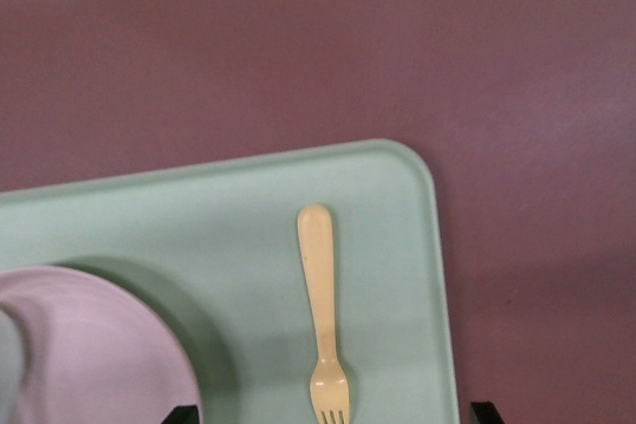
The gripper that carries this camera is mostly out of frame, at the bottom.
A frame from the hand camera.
What is the full left/right, up/down, forward/back move of the jaws toward the tray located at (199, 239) (mm)? Answer in a sentence.
Answer:
For the tool tip to get to the tray, move it 98mm left, 47mm up and 146mm forward.
Does the plate located at (109, 371) lie left or right of the jaws? Answer in a sentence.
Answer:
For alignment with the plate located at (109, 371), the direction of travel is left.
How far does the fork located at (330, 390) sit from the gripper fingertips (mm)? Answer in a sentence.
Answer:
Right now, the fork is 145mm from the gripper tips.
In the approach direction, what's the distance between the fingertips and the plate located at (109, 371) (mm)? Answer in a sentence.
Answer:
The axial distance from the jaws to the plate located at (109, 371) is 150mm.
Distance between end-effector fingertips and the spoon (mm)? Answer in a sentence.
Answer:
Measured from the fingertips, the spoon is 271mm away.
